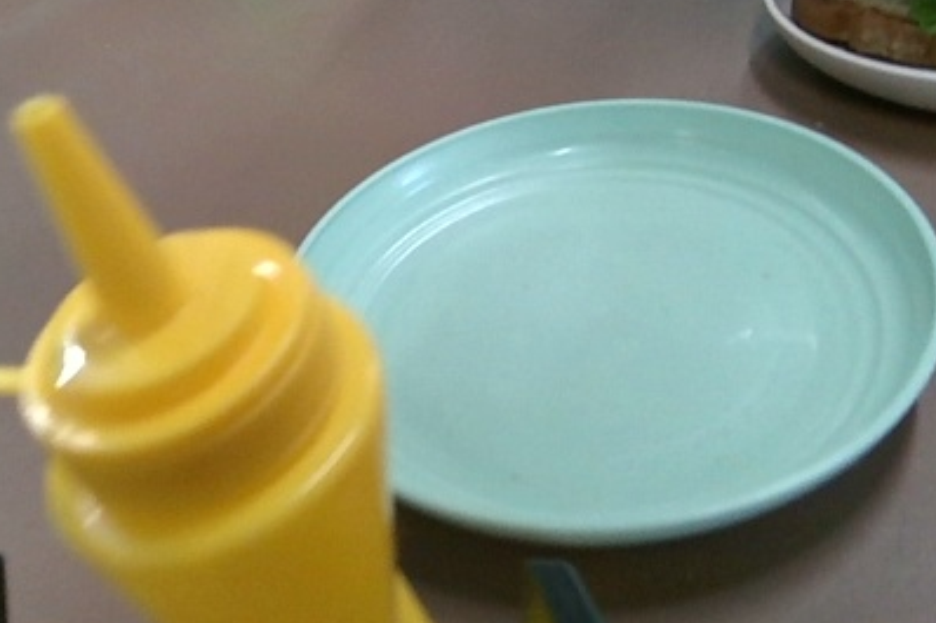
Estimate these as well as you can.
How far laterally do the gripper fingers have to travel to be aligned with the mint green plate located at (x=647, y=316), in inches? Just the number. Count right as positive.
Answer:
4.4
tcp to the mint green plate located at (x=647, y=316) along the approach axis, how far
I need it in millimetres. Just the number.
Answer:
125
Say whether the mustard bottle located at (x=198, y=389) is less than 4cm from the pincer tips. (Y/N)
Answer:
N
